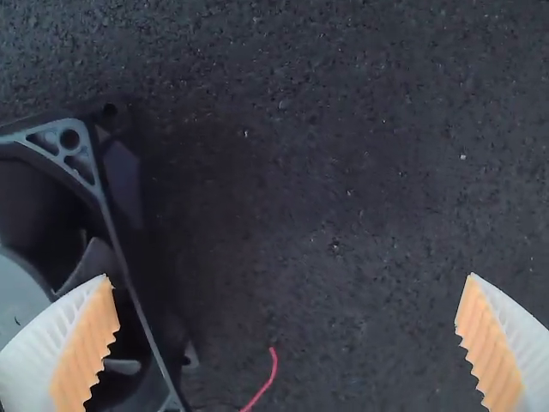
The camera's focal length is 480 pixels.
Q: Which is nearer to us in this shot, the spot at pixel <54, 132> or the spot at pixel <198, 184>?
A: Closer: the spot at pixel <54, 132>
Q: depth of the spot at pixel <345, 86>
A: The camera is 11.6 cm from the spot at pixel <345, 86>.
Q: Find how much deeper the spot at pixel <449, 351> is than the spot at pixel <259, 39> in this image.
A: Roughly 4.2 cm.
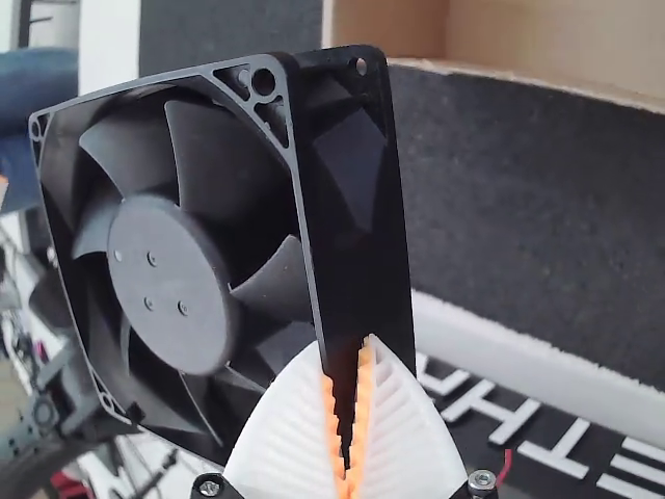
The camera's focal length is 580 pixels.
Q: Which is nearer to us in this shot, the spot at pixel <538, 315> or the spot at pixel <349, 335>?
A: Closer: the spot at pixel <349, 335>
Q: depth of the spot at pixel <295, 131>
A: The camera is 11.5 cm from the spot at pixel <295, 131>.
